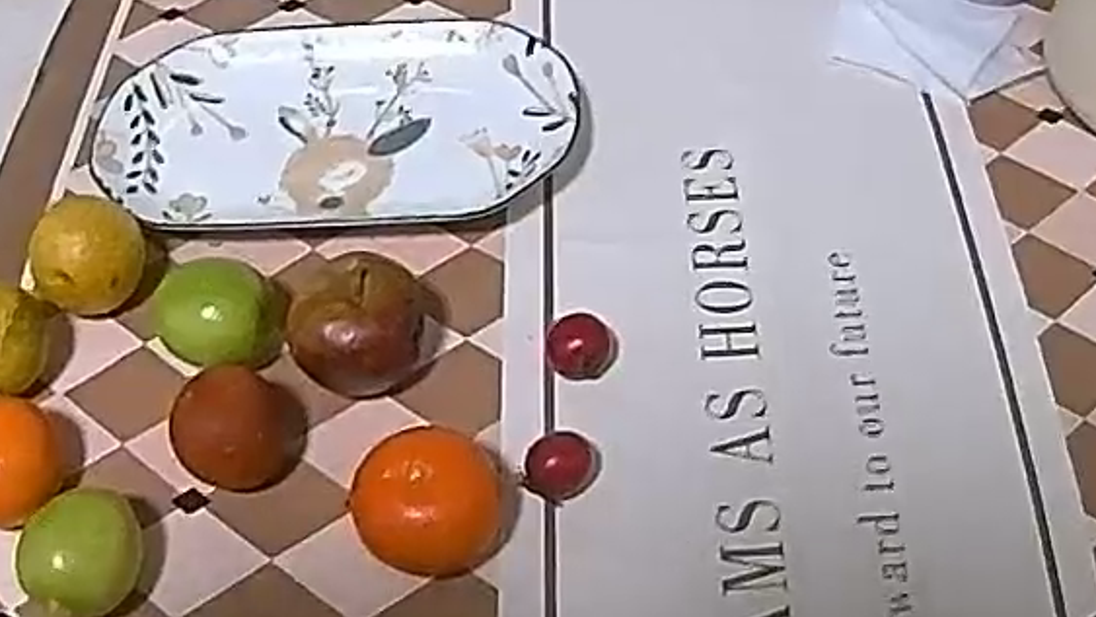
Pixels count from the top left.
Seen from the camera, the offset of the oval plate at column 411, row 119 from the brown fruit at column 238, row 427 is 2 inches right, 6 inches up and 7 inches forward.
In the image, the large bright orange at column 433, row 487 is, relative to the brown fruit at column 238, row 427, on the right.
the on-screen vertical direction for getting the oval plate at column 411, row 119 to the large bright orange at column 433, row 487 is down
